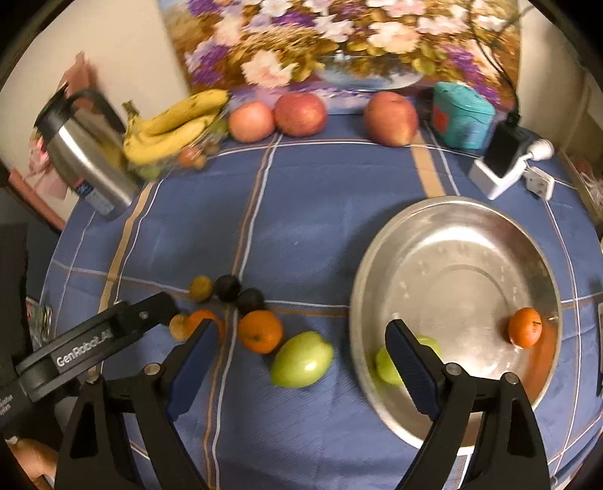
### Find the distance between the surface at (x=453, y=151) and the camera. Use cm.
Around 25cm

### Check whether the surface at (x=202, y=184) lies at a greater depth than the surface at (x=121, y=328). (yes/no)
Yes

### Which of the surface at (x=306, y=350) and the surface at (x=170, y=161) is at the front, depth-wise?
The surface at (x=306, y=350)

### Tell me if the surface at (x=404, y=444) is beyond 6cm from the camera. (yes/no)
Yes

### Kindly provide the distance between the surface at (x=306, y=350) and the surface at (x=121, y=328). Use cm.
Around 12cm

